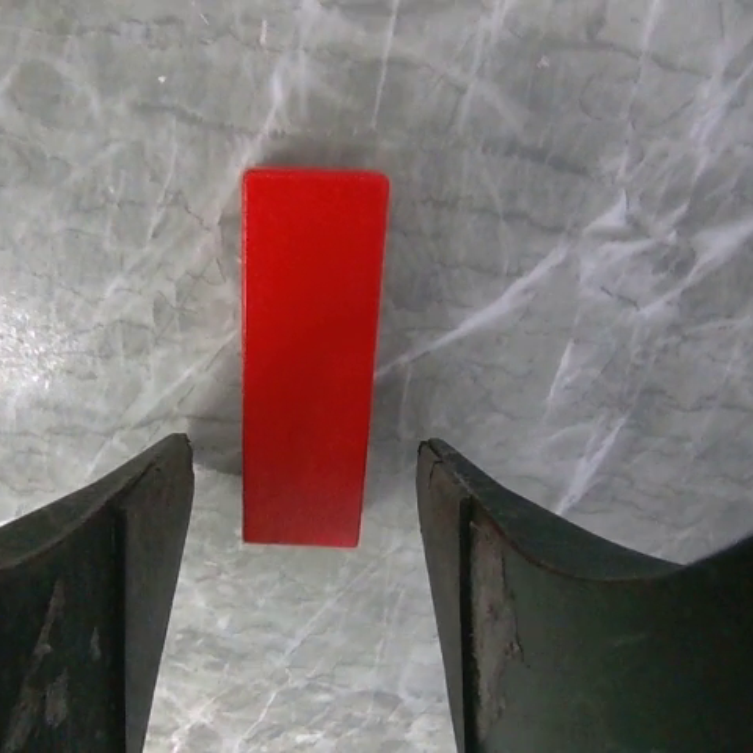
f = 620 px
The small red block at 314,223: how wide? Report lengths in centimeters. 2.7
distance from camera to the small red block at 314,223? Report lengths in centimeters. 11.8
